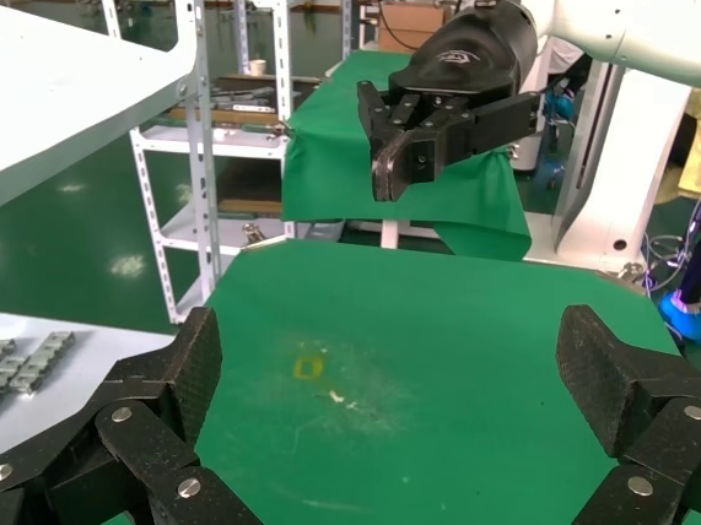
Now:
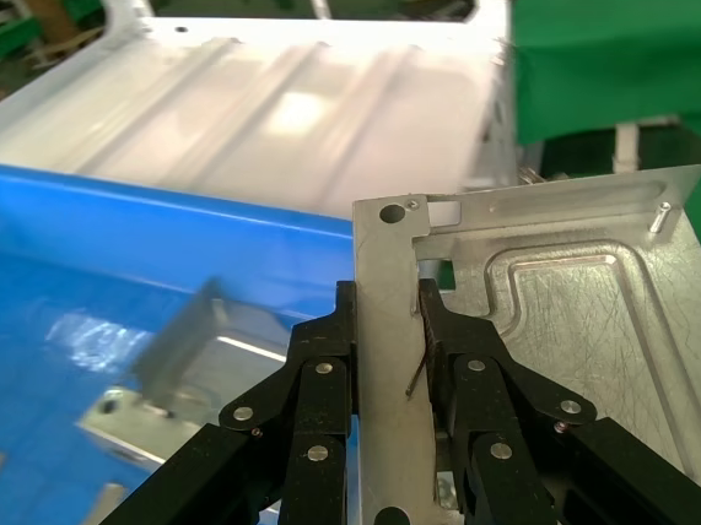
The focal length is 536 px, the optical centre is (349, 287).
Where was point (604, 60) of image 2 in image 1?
[368, 159]
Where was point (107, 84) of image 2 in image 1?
out of view
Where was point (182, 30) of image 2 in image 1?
out of view
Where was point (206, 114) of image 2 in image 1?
out of view
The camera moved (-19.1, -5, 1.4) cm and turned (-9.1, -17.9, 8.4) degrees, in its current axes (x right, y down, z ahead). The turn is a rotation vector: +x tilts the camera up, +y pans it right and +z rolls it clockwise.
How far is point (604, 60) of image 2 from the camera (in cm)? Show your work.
Match in image 1: (368, 159)
Lens distortion: small
Corrected for the turn = (368, 159) rotated by (9.1, 17.9, -8.4) degrees = (520, 39)
Disparity in x = 520 − 604 = -84 px
Pixels from centre = 520 − 349 = 171 px
Depth = (focal length × move right − pixels from centre × move ahead) ÷ disparity = (536 × (-19.1) − 171 × 1.4) ÷ (-84) = (-10237.6 − 239.4) ÷ (-84) = -10477 ÷ (-84) = 124.7 cm
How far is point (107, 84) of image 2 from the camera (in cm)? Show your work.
Match in image 1: out of view, so can't triangulate
Depth ≈ 69.0 cm
